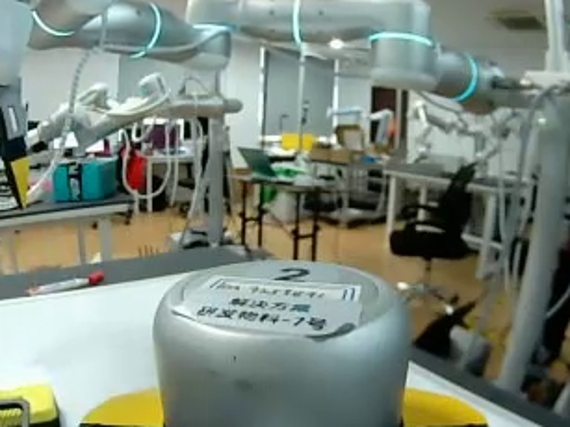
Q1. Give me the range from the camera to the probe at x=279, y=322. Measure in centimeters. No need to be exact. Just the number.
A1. 6

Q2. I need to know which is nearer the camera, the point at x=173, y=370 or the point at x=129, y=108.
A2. point at x=173, y=370

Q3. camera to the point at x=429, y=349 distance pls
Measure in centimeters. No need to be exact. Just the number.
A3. 115

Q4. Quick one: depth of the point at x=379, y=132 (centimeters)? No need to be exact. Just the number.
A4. 546

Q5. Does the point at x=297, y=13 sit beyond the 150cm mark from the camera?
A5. no

